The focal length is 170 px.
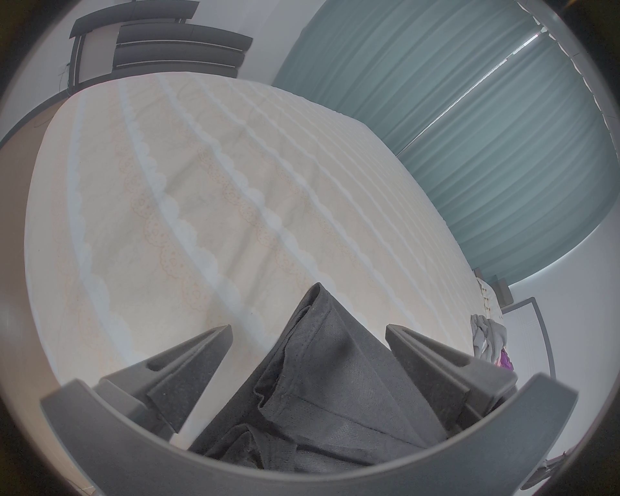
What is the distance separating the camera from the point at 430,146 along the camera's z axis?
1026 mm

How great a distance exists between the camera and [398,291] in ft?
0.75

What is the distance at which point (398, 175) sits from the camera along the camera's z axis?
63.6cm

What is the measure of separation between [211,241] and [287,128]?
0.28m

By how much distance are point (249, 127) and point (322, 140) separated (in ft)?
0.58

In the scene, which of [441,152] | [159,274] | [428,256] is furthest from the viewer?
[441,152]

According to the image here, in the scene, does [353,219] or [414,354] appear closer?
[414,354]

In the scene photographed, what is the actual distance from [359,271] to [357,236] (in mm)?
55

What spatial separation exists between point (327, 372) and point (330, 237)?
0.459 feet

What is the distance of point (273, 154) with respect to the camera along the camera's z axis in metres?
0.21

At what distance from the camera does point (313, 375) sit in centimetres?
10.7

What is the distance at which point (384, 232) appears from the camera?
0.28 m

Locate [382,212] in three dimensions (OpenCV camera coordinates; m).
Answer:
(0.147, -0.071, 0.319)

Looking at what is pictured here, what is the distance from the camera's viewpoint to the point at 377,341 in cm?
15.3

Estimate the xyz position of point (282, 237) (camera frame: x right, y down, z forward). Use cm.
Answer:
(-2.7, -1.0, 16.0)

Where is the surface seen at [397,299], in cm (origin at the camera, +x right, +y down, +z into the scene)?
(12.6, 7.5, 21.9)

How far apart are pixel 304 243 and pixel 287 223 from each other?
0.03m

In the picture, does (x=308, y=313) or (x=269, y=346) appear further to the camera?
(x=308, y=313)

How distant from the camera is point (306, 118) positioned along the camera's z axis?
0.37 metres

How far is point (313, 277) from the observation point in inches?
6.26

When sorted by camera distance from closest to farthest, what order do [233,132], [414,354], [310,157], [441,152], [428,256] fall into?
[414,354], [233,132], [310,157], [428,256], [441,152]

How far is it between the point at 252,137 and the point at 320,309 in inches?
9.60

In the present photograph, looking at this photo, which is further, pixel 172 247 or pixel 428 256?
pixel 428 256
